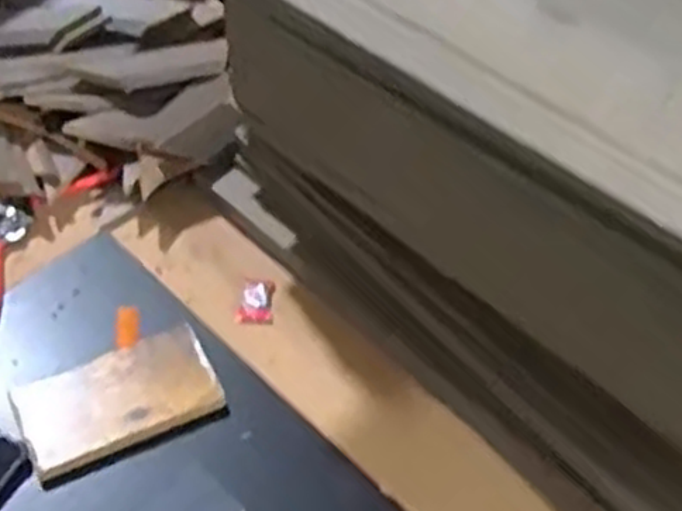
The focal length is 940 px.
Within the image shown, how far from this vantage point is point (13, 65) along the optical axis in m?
0.832

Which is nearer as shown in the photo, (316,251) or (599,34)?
(599,34)

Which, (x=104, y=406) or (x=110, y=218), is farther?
(x=110, y=218)

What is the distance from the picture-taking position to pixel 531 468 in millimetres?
725

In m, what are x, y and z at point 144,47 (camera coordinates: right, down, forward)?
(-0.184, -0.195, 0.872)

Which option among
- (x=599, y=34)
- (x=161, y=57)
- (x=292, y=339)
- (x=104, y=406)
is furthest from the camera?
(x=161, y=57)

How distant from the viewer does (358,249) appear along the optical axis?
0.773 m

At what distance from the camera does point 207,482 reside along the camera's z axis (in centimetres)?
68.5

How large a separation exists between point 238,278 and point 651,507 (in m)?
0.362

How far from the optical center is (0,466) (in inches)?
26.39

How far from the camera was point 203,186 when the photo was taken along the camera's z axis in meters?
0.833

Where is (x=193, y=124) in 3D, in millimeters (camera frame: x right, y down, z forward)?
(-130, -115, 823)

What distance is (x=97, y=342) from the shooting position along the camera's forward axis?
75.9 cm

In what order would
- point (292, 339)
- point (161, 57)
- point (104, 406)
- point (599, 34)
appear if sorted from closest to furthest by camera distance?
point (599, 34) < point (104, 406) < point (292, 339) < point (161, 57)

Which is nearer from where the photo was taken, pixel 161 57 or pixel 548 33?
pixel 548 33

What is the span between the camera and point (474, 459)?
0.732 meters

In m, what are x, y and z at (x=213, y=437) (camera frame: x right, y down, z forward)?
(-0.097, 0.139, 0.714)

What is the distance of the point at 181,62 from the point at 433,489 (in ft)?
1.439

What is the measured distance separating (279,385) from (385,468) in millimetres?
106

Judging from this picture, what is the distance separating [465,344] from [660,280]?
17.9 centimetres

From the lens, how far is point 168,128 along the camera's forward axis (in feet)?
2.689

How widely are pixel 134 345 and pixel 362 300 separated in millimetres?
193

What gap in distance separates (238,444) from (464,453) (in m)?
0.173
